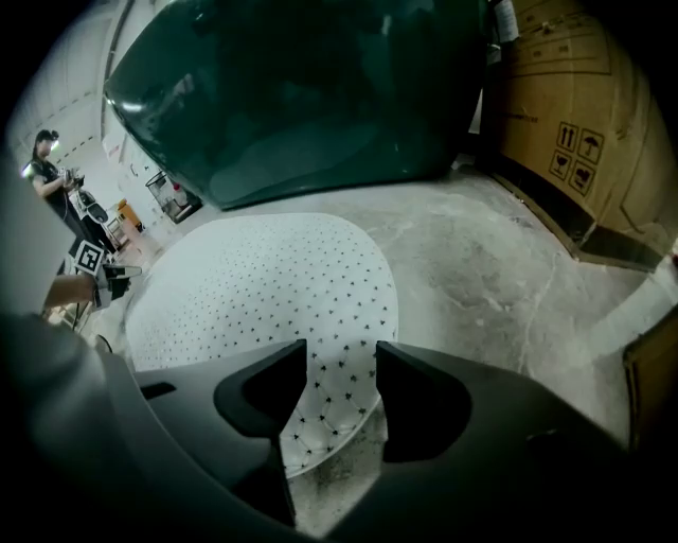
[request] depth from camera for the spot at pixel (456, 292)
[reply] 138 millimetres
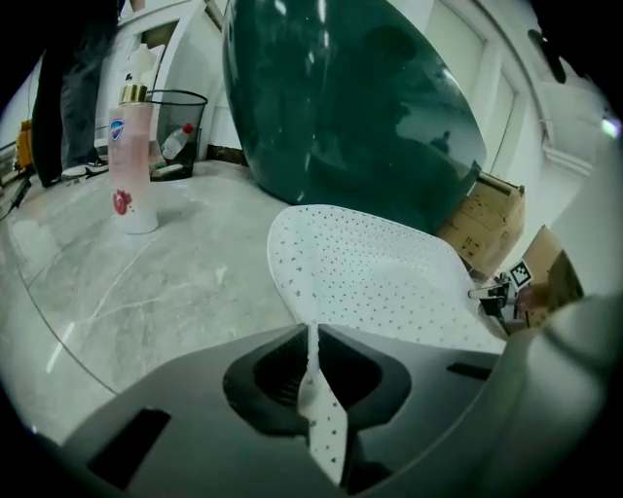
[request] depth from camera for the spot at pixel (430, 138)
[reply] 277 millimetres
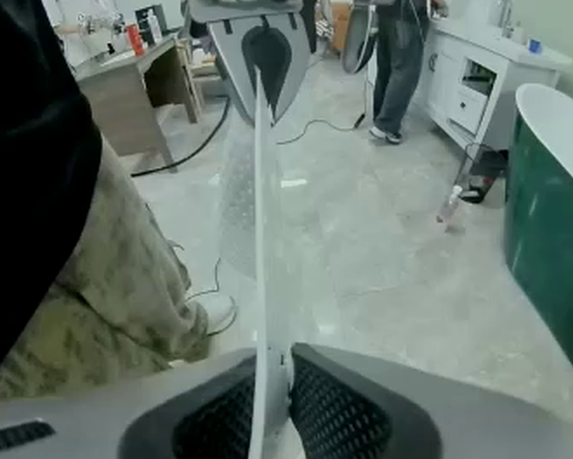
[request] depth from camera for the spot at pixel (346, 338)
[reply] 927 millimetres
